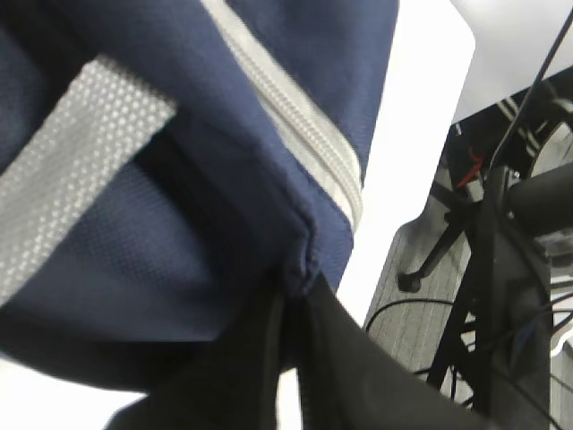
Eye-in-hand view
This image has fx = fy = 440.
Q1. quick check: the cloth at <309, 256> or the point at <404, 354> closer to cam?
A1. The cloth at <309, 256> is closest.

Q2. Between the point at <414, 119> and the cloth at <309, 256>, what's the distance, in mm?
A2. Around 443 millimetres.

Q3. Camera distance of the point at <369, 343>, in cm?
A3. Maybe 8 centimetres.

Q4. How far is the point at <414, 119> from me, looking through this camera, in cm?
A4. I'd say 51 centimetres.

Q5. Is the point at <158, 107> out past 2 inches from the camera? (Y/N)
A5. Y

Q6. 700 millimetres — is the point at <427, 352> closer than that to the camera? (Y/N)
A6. N

